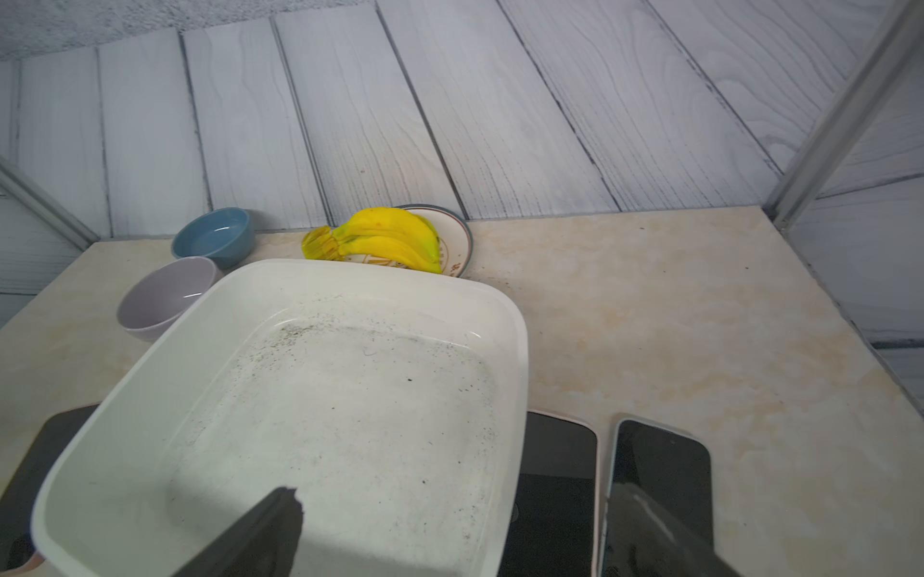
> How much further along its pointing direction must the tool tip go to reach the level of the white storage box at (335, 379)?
211 millimeters
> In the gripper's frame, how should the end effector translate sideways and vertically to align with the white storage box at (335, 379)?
left: 132 millimeters, down: 135 millimeters
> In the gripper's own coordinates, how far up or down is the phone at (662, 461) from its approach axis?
down: 137 millimeters
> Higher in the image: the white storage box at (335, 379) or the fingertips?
the white storage box at (335, 379)
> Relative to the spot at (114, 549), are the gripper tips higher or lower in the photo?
higher
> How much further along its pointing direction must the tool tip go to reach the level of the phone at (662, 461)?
120 millimeters
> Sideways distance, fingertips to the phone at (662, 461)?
right: 166 millimeters
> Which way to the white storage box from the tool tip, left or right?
left
